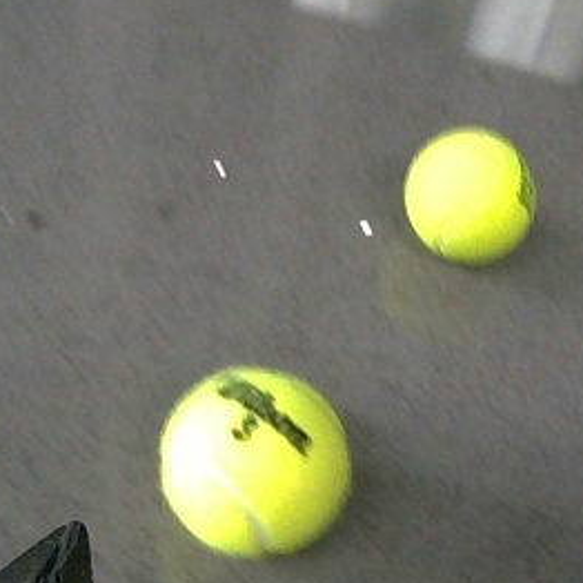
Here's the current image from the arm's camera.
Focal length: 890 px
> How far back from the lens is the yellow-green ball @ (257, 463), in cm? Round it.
~30 cm.
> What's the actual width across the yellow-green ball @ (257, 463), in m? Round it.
~0.07 m.
